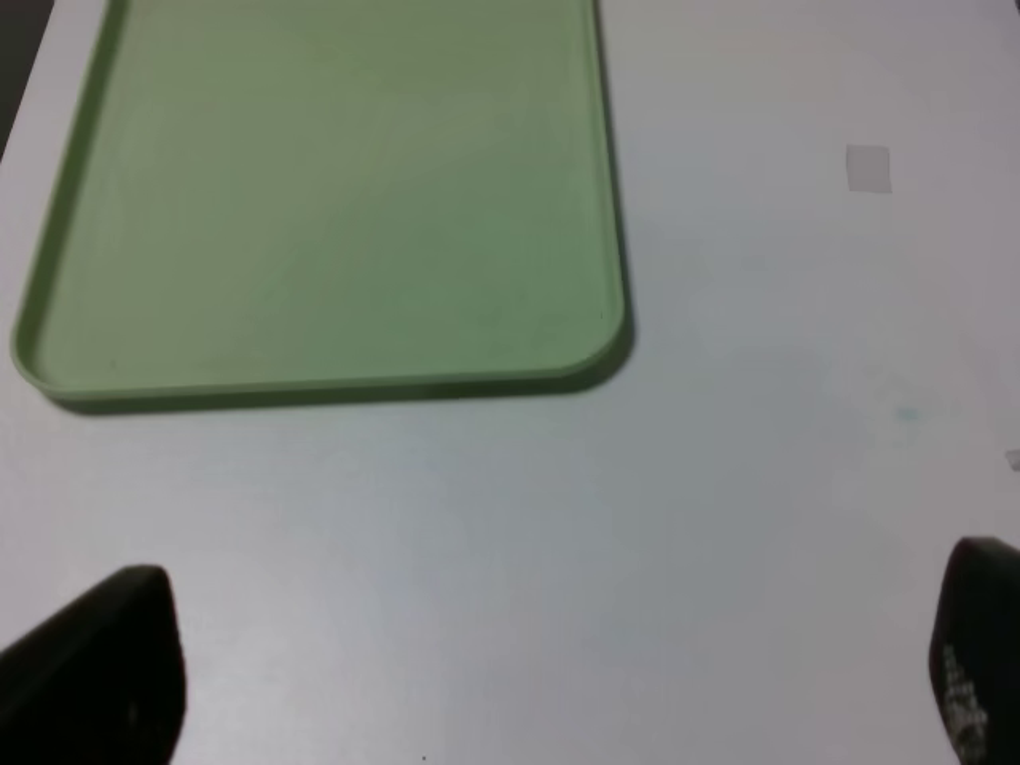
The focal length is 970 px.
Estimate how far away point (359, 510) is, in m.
0.390
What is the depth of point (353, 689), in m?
0.346
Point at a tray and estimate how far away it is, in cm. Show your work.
Position in the image: (341, 198)
Opposite edges: (52, 202), (613, 193)
Size in the image = √((613 − 52)² + (202 − 193)²) = 561 px
True size ≈ 27.6 cm
Depth = focal length × true size ÷ size in the image = 970 × 27.6 ÷ 561 = 47.7 cm
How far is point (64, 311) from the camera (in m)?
0.452
